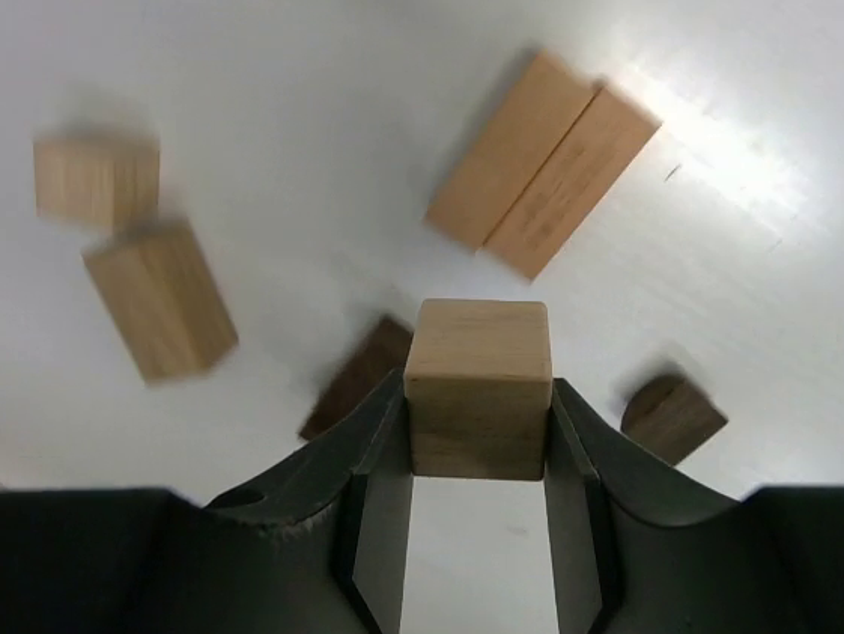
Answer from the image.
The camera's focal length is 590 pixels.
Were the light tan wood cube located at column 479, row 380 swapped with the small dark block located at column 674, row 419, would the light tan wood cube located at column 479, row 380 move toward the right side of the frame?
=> yes
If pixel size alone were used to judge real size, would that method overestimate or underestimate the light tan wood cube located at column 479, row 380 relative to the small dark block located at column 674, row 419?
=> overestimate
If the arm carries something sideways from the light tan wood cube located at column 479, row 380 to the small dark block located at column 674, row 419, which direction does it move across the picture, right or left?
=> right
